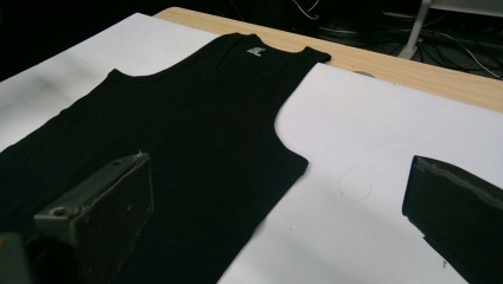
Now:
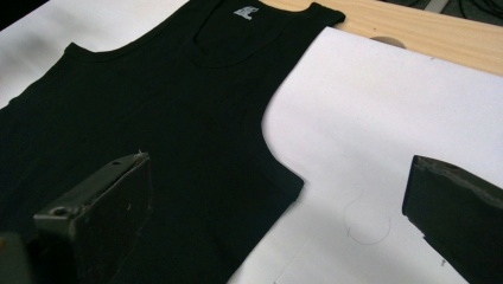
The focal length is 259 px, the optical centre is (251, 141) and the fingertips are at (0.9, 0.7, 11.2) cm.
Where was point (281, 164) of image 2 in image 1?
[291, 151]
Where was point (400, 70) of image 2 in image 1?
[372, 91]
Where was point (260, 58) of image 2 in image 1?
[269, 82]
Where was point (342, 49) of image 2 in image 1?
[330, 77]
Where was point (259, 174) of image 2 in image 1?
[274, 158]
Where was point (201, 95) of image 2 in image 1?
[225, 106]
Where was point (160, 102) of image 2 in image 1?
[192, 111]
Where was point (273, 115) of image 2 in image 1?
[282, 120]
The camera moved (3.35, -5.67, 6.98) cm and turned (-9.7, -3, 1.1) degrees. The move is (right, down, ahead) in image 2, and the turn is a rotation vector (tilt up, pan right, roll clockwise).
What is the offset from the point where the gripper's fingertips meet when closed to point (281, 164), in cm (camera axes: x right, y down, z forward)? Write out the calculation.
Same point in image 1: (291, 151)
Lens distortion: small
With the camera's turn undone = (291, 151) rotated by (9.7, 3, -1.1) degrees = (305, 106)
Disparity in y = 106 − 164 = -58 px
Pixels from centre = 106 − 141 = -35 px
Depth = (focal length × move down − pixels from centre × move ahead) / disparity = (259 × (-5.67) − (-35) × 6.98) / (-58) = (-1468.53 − (-244.3)) / (-58) = -1224.23 / (-58) = 21.1 cm
Right of the camera = (x − centre x) × depth / focal length = (281 − 251) × 21.1 / 259 = 2.4 cm
Down from the camera = (y − centre y) × depth / focal length = (164 − 141) × 21.1 / 259 = 1.9 cm
From the fingertips = (right, down, depth) − fingertips = (2.4, 1.9, 21.1) − (0.9, 0.7, 11.2) = (1.5, 1.2, 9.9) cm
Between the fingers? no
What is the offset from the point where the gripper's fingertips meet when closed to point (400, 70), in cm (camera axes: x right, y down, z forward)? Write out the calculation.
Same point in image 1: (372, 91)
Lens distortion: small
With the camera's turn undone = (372, 91) rotated by (9.7, 3, -1.1) degrees = (394, 39)
Disparity in y = 39 − 70 = -31 px
Pixels from centre = 39 − 141 = -102 px
Depth = (focal length × move down − pixels from centre × move ahead) / disparity = (259 × (-5.67) − (-102) × 6.98) / (-31) = (-1468.53 − (-711.96)) / (-31) = -756.57 / (-31) = 24.4 cm
Right of the camera ≈ 14.2 cm
Down from the camera ≈ -6.9 cm
From the fingertips = (right, down, depth) − fingertips = (14.2, -6.9, 24.4) − (0.9, 0.7, 11.2) = (13.3, -7.6, 13.2) cm
Between the fingers? no
